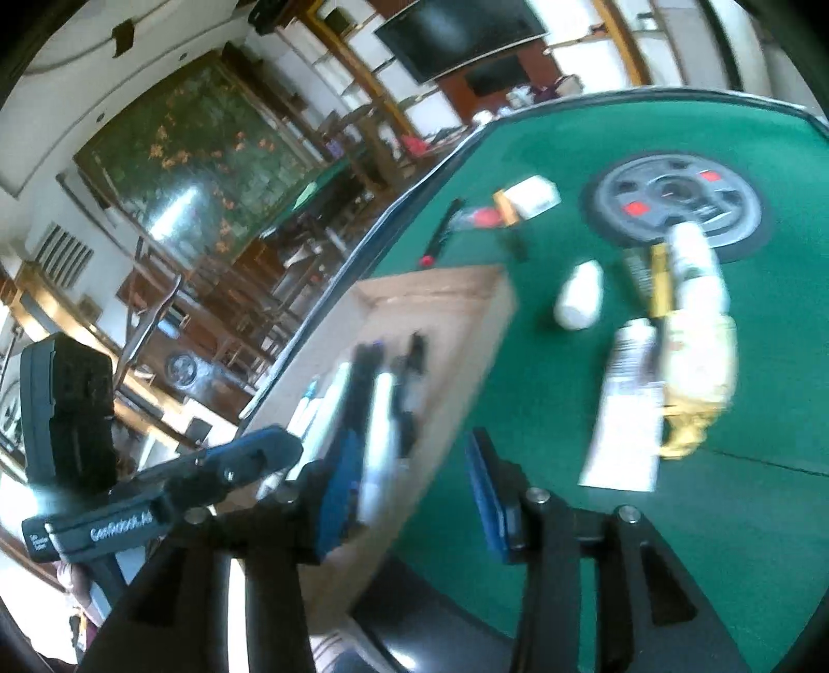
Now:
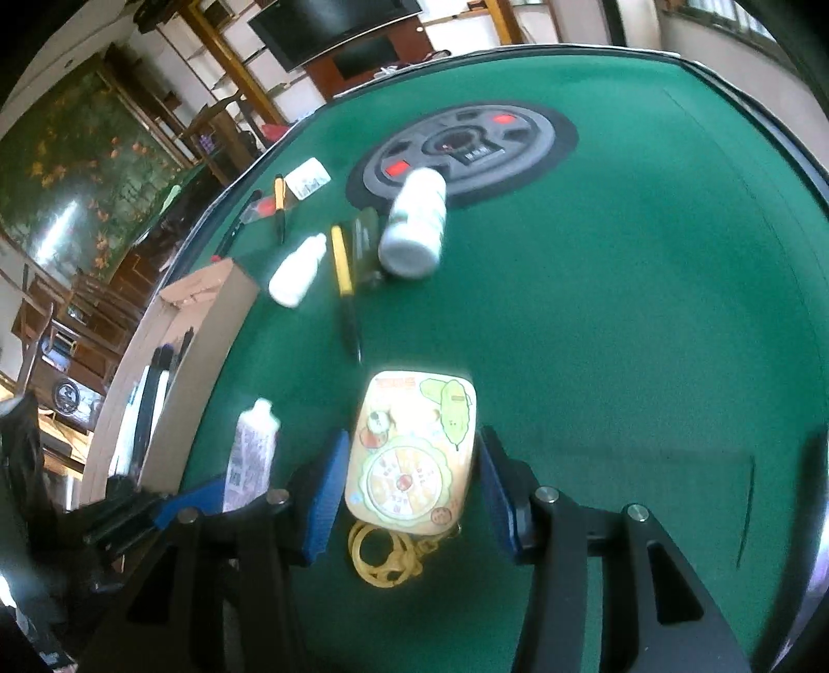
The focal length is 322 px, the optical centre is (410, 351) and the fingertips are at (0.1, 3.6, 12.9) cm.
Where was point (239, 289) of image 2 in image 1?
[507, 302]
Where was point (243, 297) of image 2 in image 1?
[507, 311]
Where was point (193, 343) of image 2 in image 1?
[454, 348]
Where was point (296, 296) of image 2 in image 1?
[585, 321]
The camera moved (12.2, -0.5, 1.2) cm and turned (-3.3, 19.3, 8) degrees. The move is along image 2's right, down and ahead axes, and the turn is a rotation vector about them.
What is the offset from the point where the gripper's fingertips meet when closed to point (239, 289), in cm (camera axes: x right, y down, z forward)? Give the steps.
In image 1: (507, 302)
Lens distortion: too large to triangulate
Depth by eye ≈ 23.7 cm
Right of the camera ≈ -14.2 cm
Down from the camera ≈ -5.1 cm
Offset = (right, down, depth) − fingertips = (-14.2, -5.1, 23.7) − (0.1, 3.6, 12.9) = (-14.3, -8.7, 10.8) cm
Between the fingers? no
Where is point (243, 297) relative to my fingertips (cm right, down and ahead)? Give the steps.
In image 1: (507, 311)
Lens distortion: too large to triangulate
Depth by eye ≈ 24.2 cm
Right of the camera ≈ -14.1 cm
Down from the camera ≈ -4.5 cm
Offset = (right, down, depth) − fingertips = (-14.1, -4.5, 24.2) − (0.1, 3.6, 12.9) = (-14.2, -8.1, 11.3) cm
Between the fingers? no
